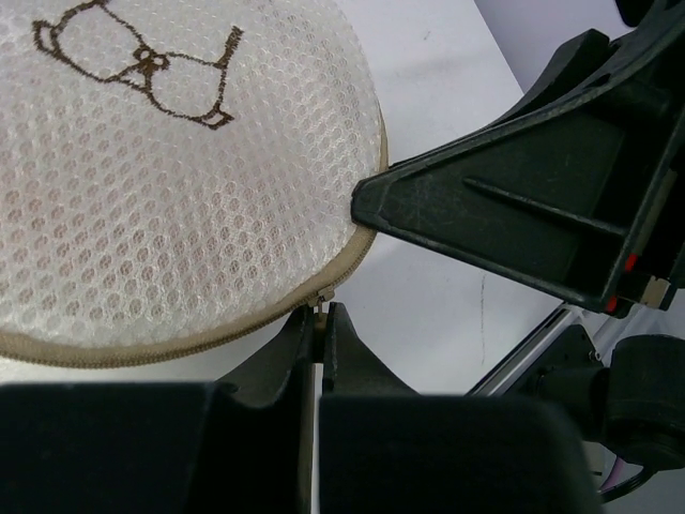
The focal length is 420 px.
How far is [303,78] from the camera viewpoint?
0.14 m

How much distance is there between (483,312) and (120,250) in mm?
357

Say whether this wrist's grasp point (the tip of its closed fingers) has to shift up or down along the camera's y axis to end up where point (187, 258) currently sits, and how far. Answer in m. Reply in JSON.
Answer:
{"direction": "up", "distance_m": 0.018}

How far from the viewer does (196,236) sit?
0.380 feet

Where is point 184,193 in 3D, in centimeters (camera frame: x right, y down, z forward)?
(-4.4, -1.9, 11.7)

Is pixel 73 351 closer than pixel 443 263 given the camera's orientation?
Yes

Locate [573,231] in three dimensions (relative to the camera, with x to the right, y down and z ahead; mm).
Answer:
(75, -9, 134)

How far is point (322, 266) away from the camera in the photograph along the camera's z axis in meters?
0.13

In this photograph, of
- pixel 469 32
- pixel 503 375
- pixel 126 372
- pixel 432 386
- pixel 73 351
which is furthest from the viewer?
pixel 469 32

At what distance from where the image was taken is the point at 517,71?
567 mm

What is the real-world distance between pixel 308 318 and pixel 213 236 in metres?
0.04

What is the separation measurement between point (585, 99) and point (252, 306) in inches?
4.56

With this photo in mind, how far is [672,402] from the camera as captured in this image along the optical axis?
0.917ft

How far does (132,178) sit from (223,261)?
3.3 cm

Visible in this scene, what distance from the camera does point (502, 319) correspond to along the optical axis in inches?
16.27

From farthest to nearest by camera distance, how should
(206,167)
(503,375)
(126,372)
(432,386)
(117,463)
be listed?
(503,375) → (432,386) → (126,372) → (206,167) → (117,463)

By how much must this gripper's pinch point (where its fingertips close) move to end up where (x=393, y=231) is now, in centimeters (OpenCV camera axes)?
(2.2, -2.6, -2.0)

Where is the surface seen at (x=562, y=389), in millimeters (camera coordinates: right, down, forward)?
(192, 112, 360)

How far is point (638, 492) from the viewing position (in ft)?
1.46

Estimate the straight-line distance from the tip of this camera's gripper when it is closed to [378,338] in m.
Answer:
0.20

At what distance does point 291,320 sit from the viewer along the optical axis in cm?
12.3

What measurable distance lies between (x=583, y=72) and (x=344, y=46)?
0.09 m

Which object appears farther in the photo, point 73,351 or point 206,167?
point 206,167

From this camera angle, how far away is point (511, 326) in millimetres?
417

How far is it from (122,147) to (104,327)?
0.05m

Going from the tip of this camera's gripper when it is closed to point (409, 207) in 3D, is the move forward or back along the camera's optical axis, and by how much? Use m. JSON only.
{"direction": "back", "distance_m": 0.020}

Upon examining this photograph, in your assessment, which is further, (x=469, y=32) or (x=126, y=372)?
(x=469, y=32)
